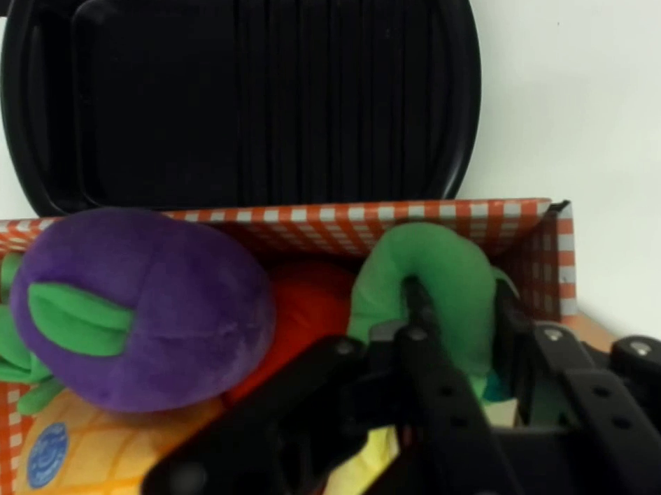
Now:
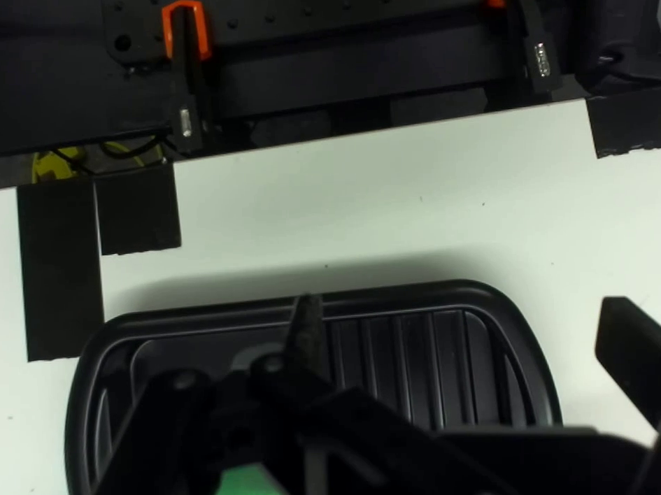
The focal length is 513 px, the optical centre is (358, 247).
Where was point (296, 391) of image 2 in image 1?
on the gripper
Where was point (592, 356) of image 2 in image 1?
[529, 45]
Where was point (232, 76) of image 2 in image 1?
out of view
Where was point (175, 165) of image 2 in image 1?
out of view
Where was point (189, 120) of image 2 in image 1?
out of view
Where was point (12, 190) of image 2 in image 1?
out of view
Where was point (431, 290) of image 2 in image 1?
out of view
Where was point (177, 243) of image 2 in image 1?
out of view
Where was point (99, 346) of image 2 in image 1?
out of view
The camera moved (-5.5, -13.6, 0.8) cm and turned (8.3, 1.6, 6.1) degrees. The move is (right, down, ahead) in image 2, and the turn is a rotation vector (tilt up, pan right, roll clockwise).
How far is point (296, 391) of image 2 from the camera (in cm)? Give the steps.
Same point in image 1: it moves with the camera, so can't triangulate
Estimated depth ~ 10.4 cm
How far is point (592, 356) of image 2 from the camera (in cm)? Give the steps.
Same point in image 1: (529, 45)
Lens distortion: small
Corrected for the turn = (529, 45) rotated by (-8.3, -1.6, -6.1) degrees = (488, 113)
Shift in y = 113 - 356 = -243 px
Pixels from centre = 113 - 247 = -134 px
Depth = (focal length * move down - pixels from centre * move ahead) / shift = (513 * (-13.6) - (-134) * 0.8) / (-243) = (-6976.8 - (-107.2)) / (-243) = -6869.6 / (-243) = 28.3 cm
